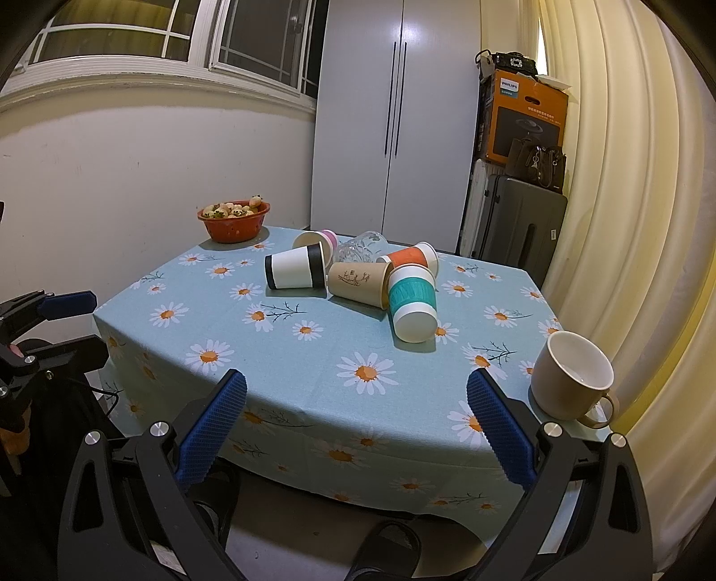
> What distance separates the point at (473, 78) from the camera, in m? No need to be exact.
Approximately 1.13 m.
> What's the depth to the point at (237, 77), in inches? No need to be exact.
About 30 in.
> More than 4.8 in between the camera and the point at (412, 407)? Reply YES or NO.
YES.
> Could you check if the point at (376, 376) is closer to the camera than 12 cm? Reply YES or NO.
NO.
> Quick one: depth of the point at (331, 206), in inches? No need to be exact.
Around 70 in.
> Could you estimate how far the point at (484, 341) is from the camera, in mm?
About 355 mm.
